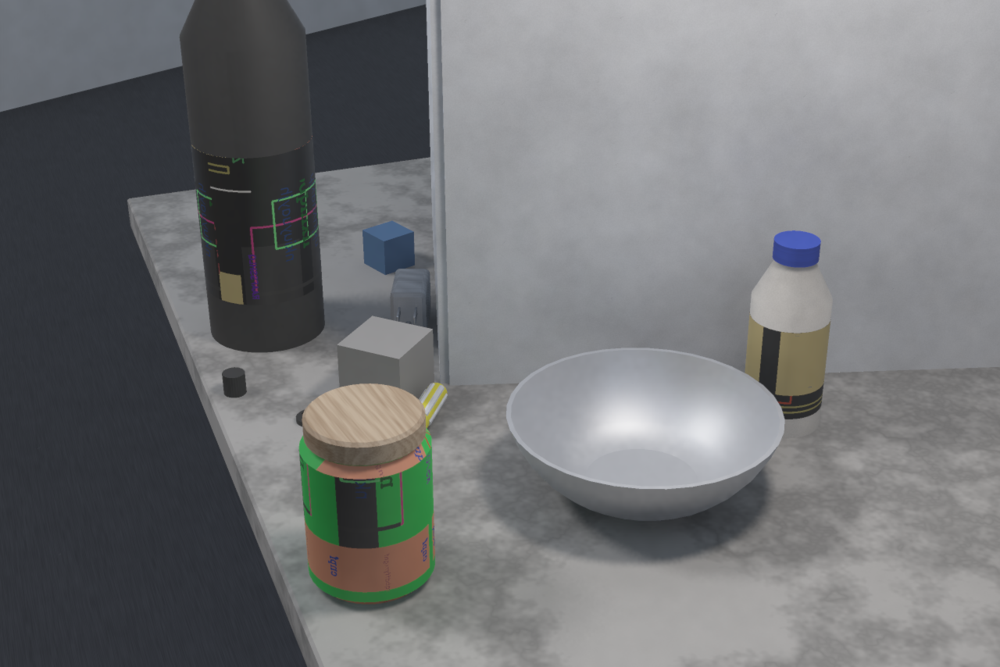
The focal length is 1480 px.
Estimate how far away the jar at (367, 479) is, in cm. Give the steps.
True size ≈ 12.3 cm
Opposite edges: (360, 384), (377, 603)
Size in the image = sqrt((377 - 360)^2 + (603 - 384)^2) = 220 px
Depth = focal length * true size / size in the image = 1480 * 12.3 / 220 = 82.7 cm
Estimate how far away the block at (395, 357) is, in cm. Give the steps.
True size ≈ 6.9 cm
Opposite edges: (337, 348), (433, 363)
Size in the image = sqrt((433 - 337)^2 + (363 - 348)^2) = 97 px
Depth = focal length * true size / size in the image = 1480 * 6.9 / 97 = 105.3 cm
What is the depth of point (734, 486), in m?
0.871
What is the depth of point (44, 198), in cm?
305.9
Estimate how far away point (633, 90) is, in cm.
97.1
